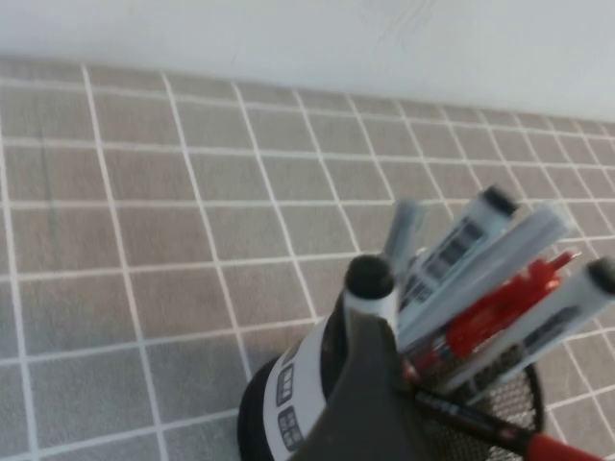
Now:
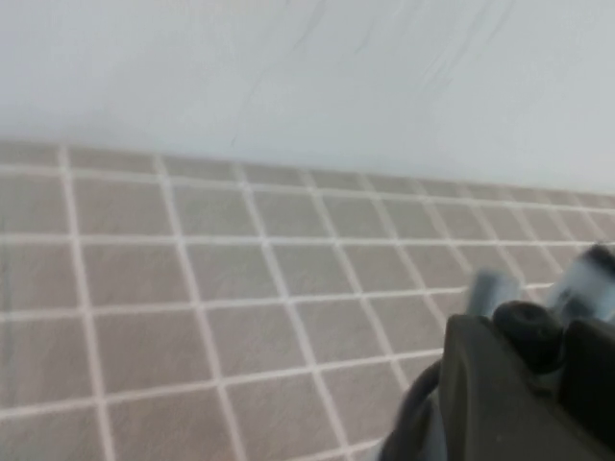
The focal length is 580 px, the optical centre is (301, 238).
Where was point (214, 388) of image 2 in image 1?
[213, 268]
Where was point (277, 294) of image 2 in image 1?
[266, 198]
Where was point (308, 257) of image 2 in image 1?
[295, 169]
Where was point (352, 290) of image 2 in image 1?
[330, 198]
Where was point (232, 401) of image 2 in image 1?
[226, 279]
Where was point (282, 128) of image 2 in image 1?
[276, 52]
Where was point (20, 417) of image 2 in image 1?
[64, 279]
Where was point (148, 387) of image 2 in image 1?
[161, 264]
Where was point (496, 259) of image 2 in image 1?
[462, 177]
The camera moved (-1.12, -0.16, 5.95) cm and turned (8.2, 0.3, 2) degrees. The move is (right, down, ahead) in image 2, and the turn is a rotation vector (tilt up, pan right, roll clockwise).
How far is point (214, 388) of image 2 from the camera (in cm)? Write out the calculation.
Same point in image 1: (213, 268)
Lens distortion: small
Without the rotation = (213, 268) rotated by (-8.2, -0.3, -2) degrees = (211, 356)
Shift in y = 356 - 388 = -32 px
Pixels from centre = 356 - 238 = 118 px
Depth = (focal length · move down - pixels from centre · move ahead) / shift = (580 · (-0.16) - 118 · 5.95) / (-32) = (-92.8 - 702.1) / (-32) = -794.9 / (-32) = 24.8 cm
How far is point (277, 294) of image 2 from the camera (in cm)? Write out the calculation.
Same point in image 1: (266, 198)
Lens distortion: small
Without the rotation = (266, 198) rotated by (-8.2, -0.3, -2) degrees = (263, 282)
Shift in x = 263 - 277 = -14 px
Pixels from centre = 263 - 301 = -38 px
Depth = (focal length · move right - pixels from centre · move ahead) / shift = (580 · (-1.12) - (-38) · 5.95) / (-14) = (-649.6 - (-226.1)) / (-14) = -423.5 / (-14) = 30.2 cm
